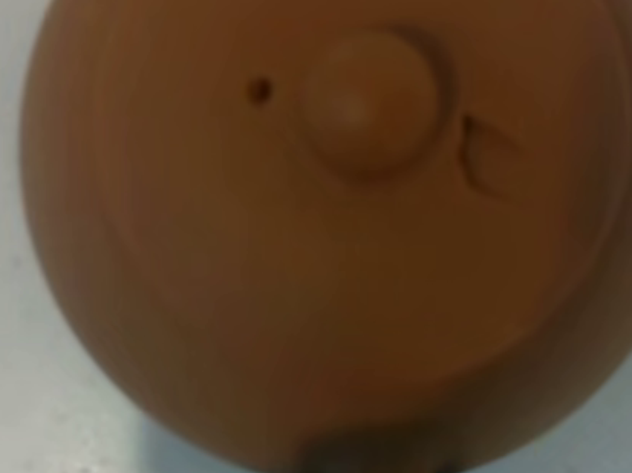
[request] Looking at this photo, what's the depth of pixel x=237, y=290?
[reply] 12.8 centimeters or so.
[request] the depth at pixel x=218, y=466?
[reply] About 17.2 centimeters.
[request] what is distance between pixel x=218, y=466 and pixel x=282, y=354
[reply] Estimated: 5.4 centimeters.
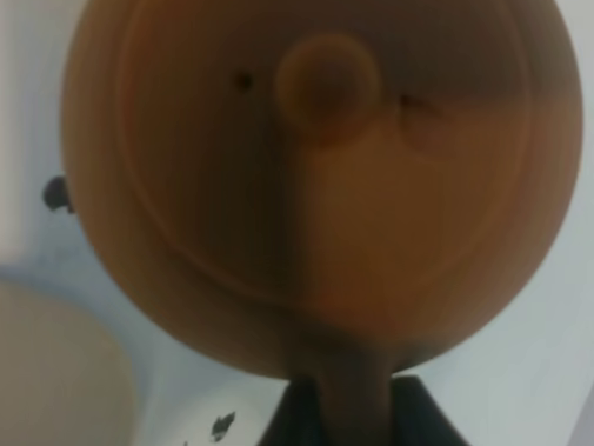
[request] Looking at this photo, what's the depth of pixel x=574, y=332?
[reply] 38.3 centimeters or so.
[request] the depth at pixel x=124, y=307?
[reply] About 21.3 centimeters.
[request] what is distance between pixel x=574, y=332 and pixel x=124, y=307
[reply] Estimated: 26.5 centimeters.
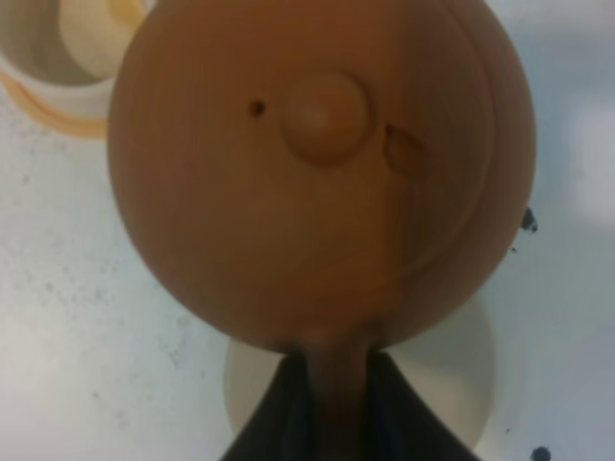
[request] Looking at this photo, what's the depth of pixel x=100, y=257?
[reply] 22.9 centimeters or so.
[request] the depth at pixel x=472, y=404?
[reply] About 24.6 centimeters.
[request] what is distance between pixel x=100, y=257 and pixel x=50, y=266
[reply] Estimated: 1.9 centimeters.
